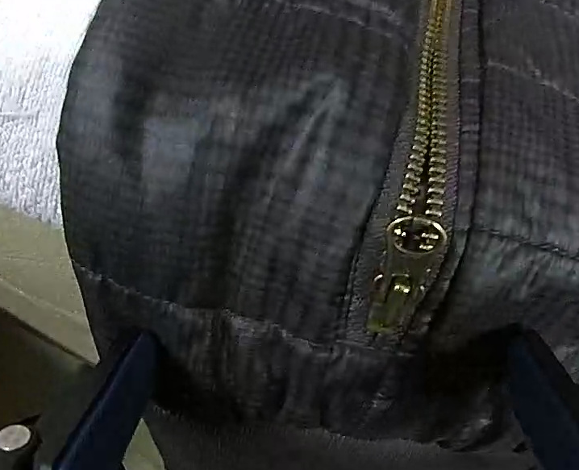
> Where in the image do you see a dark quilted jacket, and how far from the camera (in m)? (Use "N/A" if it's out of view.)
<488, 53>, 0.11 meters
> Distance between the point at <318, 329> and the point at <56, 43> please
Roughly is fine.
0.10 meters
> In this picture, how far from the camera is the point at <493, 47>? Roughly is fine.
0.12 meters
